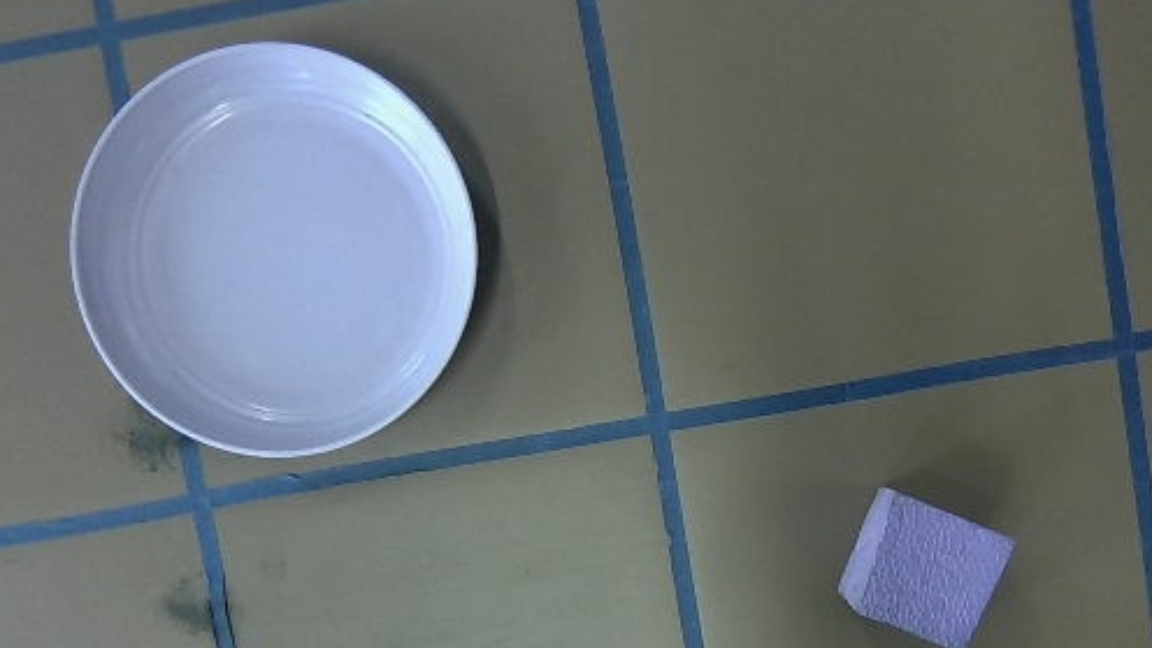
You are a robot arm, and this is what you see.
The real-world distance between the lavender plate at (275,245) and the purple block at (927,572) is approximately 361mm.
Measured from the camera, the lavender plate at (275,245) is 541mm away.
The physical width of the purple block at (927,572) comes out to 68mm.
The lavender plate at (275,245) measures 199mm across.
